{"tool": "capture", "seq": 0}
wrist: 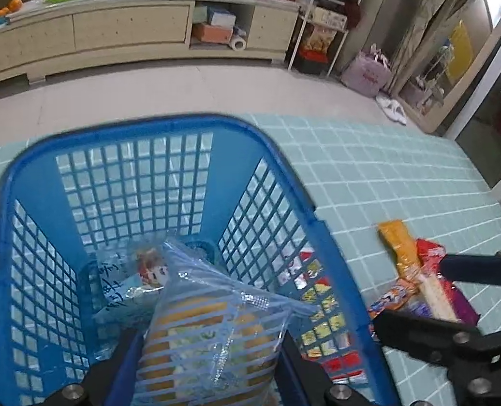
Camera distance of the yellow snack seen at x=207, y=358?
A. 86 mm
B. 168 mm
A
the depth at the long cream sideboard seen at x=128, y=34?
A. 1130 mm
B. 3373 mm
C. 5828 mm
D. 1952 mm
A
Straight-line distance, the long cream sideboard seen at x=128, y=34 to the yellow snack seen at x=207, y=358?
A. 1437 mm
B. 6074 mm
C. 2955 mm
A
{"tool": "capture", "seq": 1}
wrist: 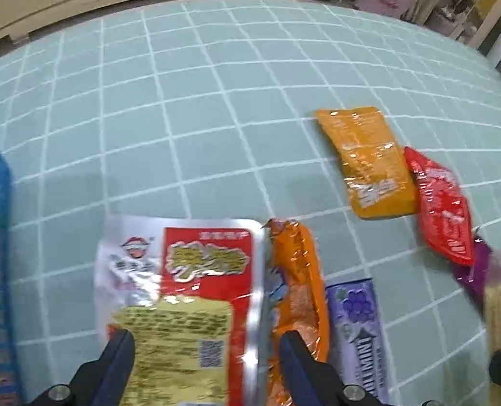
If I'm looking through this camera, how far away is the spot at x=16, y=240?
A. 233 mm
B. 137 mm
B
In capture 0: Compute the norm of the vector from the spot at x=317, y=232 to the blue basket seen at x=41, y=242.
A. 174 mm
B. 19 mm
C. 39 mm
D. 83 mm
A
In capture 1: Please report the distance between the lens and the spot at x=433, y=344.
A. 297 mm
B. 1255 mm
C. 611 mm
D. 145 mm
D
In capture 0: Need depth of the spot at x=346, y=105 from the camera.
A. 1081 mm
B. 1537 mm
B
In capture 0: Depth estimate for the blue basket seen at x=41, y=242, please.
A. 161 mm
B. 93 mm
A
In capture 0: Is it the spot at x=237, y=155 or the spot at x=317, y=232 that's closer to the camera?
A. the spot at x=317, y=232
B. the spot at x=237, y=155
A
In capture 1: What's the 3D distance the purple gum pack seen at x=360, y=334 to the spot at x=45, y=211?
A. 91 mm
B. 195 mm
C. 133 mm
B
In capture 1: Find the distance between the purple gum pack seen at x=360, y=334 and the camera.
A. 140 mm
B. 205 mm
A
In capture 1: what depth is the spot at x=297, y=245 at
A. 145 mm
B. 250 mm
A
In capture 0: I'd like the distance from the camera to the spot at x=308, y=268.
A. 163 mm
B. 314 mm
A
